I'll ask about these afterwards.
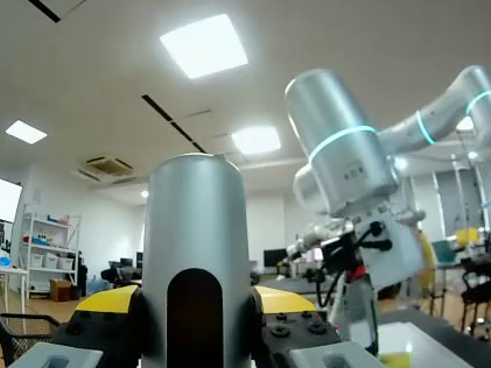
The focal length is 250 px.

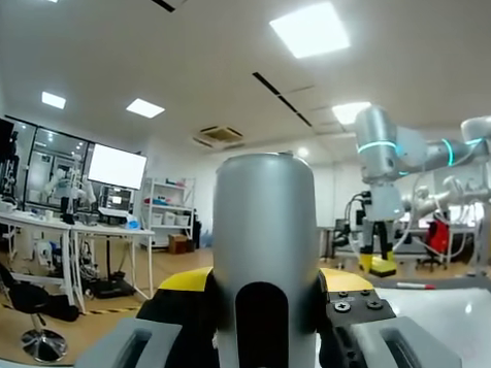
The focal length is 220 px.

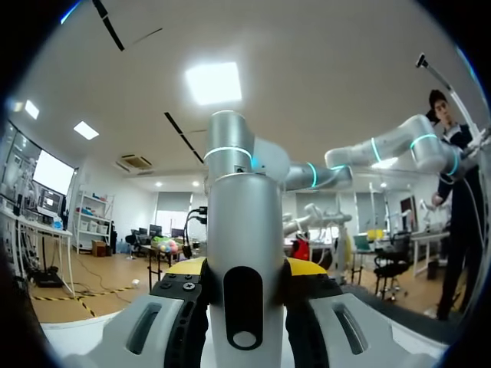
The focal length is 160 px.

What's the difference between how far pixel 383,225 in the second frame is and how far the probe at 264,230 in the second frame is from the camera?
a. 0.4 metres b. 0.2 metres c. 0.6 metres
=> a.
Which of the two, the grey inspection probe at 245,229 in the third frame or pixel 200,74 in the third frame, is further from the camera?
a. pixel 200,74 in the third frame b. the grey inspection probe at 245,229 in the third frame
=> a.
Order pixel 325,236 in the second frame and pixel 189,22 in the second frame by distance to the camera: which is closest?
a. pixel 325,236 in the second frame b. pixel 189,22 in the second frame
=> b.
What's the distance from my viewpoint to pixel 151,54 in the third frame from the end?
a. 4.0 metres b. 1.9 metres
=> b.
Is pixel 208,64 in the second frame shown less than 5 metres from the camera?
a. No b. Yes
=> b.
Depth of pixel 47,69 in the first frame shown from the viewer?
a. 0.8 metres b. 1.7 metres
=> b.
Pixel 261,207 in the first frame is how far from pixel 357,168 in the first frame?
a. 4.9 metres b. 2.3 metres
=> a.
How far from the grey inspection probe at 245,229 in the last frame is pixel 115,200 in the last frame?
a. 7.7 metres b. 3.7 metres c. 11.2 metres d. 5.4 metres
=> d.
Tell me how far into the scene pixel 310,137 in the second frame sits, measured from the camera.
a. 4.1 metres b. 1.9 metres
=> a.
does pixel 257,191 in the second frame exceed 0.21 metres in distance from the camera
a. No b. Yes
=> a.
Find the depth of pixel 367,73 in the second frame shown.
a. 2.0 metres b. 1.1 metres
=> a.
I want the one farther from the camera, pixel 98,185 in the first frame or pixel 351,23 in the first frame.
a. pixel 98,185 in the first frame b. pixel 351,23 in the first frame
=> a.
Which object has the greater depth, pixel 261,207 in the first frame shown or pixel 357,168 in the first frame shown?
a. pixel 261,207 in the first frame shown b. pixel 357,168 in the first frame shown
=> a.
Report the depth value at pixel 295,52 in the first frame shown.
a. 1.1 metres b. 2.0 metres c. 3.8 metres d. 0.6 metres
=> b.
